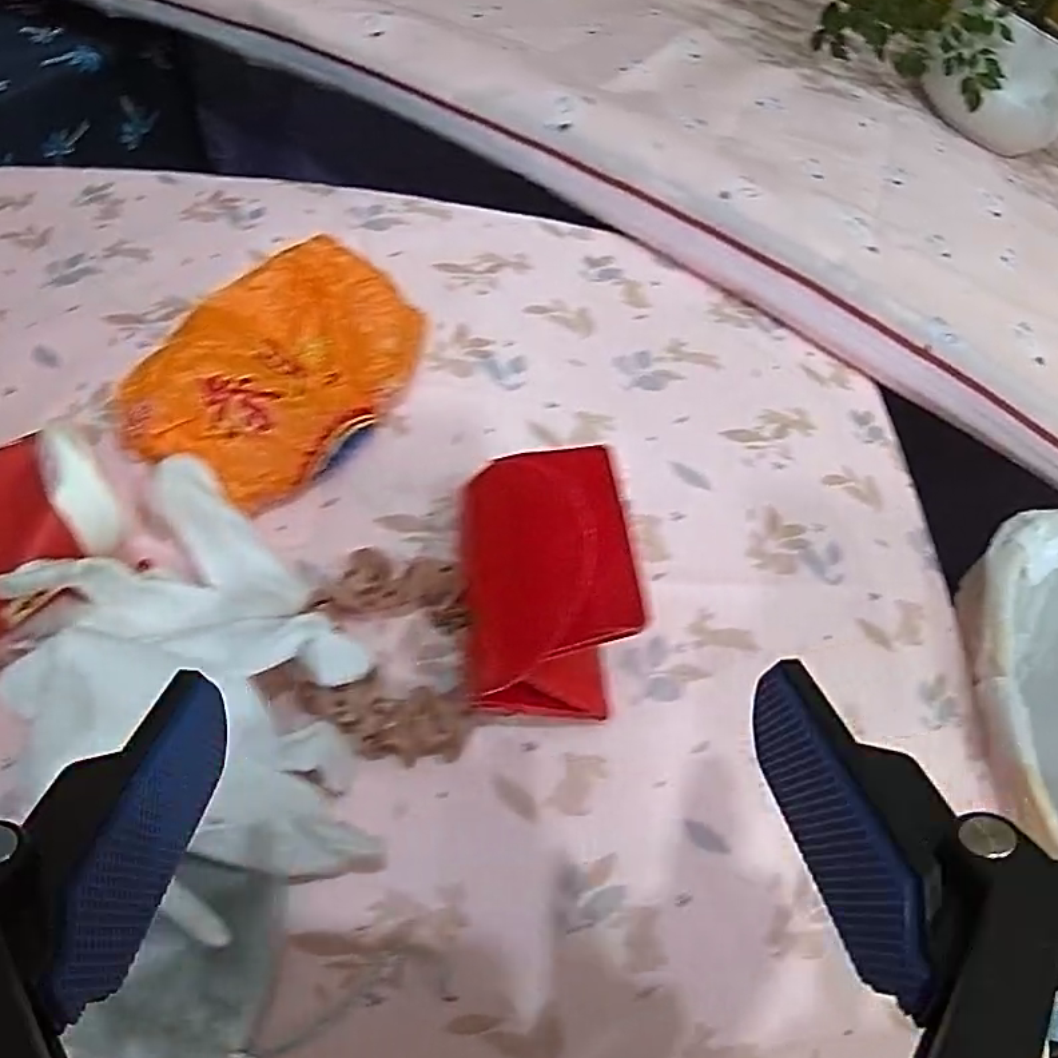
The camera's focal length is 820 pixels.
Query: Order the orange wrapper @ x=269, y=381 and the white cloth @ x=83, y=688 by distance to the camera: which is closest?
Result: The white cloth.
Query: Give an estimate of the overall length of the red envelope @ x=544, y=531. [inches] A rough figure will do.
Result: Around 4 in, longest side.
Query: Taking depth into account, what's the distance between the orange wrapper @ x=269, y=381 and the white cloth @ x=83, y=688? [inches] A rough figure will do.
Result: They're about 6 in apart.
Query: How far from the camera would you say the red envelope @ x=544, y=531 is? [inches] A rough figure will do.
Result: Depth: 10 in.
